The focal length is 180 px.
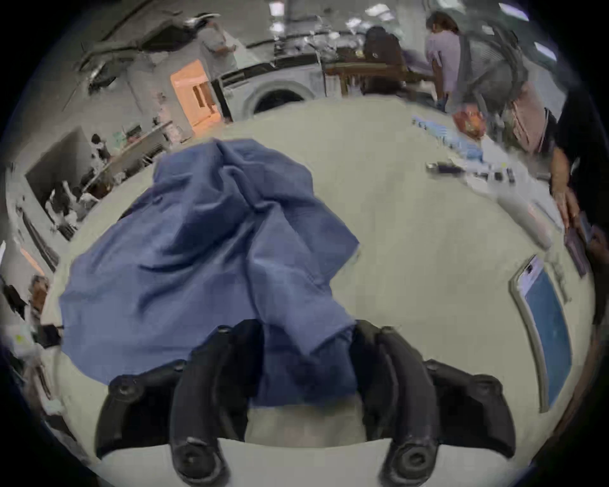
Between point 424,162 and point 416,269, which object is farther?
point 424,162

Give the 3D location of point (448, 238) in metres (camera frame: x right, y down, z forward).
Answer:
(0.113, -0.004, 0.112)

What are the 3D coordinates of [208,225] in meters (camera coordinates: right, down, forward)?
(-0.078, -0.015, 0.132)

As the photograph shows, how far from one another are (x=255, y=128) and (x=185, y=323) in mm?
427

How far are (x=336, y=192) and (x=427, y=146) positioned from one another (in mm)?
197

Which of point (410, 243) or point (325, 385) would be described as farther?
point (410, 243)

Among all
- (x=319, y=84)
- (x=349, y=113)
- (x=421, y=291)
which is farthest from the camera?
(x=319, y=84)

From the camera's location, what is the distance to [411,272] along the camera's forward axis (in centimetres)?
10.3

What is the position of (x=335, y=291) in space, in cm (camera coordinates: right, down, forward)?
(1.8, 2.9, 10.4)

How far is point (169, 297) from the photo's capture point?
0.375ft

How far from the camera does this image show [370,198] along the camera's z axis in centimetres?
14.9

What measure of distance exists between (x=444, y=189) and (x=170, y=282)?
272 millimetres

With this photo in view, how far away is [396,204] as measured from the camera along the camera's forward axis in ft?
0.459

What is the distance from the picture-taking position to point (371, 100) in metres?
0.506

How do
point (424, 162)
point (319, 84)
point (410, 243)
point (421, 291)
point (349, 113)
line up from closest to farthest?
point (421, 291) → point (410, 243) → point (424, 162) → point (349, 113) → point (319, 84)

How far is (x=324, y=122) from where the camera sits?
0.314 metres

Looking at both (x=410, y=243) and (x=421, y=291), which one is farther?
(x=410, y=243)

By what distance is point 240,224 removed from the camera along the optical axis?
0.468 feet

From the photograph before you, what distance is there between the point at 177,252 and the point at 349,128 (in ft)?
1.041

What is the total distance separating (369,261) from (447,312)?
6.1cm

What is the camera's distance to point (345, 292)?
4.02 inches

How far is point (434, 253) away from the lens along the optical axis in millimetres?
107
